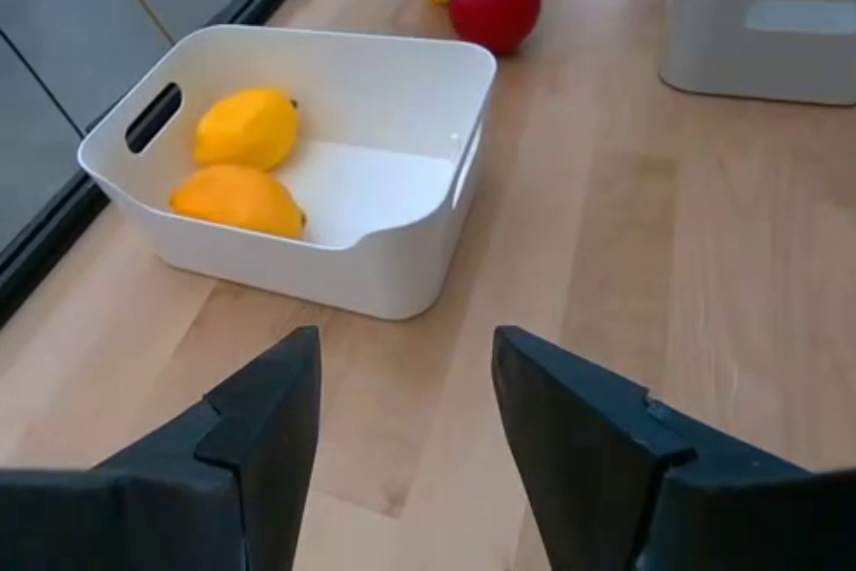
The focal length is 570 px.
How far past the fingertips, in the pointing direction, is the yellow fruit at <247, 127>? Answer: 251 mm
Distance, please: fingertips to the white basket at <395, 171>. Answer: 261 mm
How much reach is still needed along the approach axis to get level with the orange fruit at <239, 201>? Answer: 191 mm
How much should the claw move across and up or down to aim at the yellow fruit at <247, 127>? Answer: 76 mm left / 16 mm up
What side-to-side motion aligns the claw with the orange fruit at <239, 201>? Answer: 72 mm left
